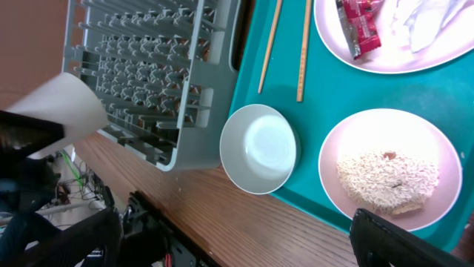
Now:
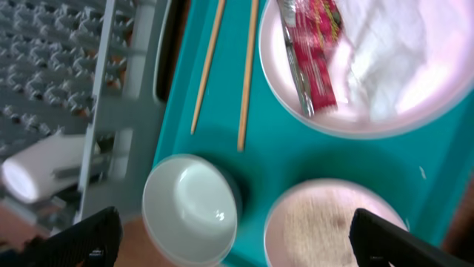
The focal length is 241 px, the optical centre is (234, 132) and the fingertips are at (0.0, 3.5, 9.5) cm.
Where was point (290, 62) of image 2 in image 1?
[340, 18]
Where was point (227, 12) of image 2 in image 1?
out of view
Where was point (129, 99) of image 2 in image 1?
[212, 63]
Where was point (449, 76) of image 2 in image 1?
out of view
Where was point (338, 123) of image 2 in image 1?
[385, 67]
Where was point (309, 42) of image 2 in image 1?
[358, 1]
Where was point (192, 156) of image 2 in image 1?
[260, 104]
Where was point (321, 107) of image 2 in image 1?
[368, 51]
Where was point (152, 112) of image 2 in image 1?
[228, 77]
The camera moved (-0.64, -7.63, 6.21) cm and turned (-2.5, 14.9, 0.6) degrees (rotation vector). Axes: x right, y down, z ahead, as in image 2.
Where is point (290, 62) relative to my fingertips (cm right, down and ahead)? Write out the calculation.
Same point in image 1: (340, 18)
Lens distortion: small
Corrected for the turn = (340, 18) rotated by (2.5, -14.9, -0.6) degrees = (272, 13)
Parallax in y = 13 - 62 = -49 px
Pixels from centre = 13 - 132 = -119 px
Depth = (focal length * move down - pixels from centre * move ahead) / parallax = (241 * (-7.63) - (-119) * 6.21) / (-49) = (-1838.83 - (-738.99)) / (-49) = -1099.84 / (-49) = 22.4 cm
Right of the camera = (x - centre x) * depth / focal length = (290 - 234) * 22.4 / 241 = 5.2 cm
Down from the camera = (y - centre y) * depth / focal length = (62 - 132) * 22.4 / 241 = -6.5 cm
From the fingertips = (right, down, depth) - fingertips = (5.2, -6.5, 22.4) - (0.0, 3.5, 9.5) = (5.2, -10.0, 12.9) cm
Between the fingers? no
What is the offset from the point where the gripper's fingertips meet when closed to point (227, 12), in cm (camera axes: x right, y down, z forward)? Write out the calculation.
Same point in image 1: out of view, so can't triangulate
Estimated depth ≈ 27.7 cm
Right of the camera = (x - centre x) * depth / focal length = (227 - 234) * 27.7 / 241 = -0.8 cm
Down from the camera = (y - centre y) * depth / focal length = (12 - 132) * 27.7 / 241 = -13.8 cm
From the fingertips = (right, down, depth) - fingertips = (-0.8, -13.8, 27.7) - (0.0, 3.5, 9.5) = (-0.8, -17.3, 18.2) cm
Between the fingers? no
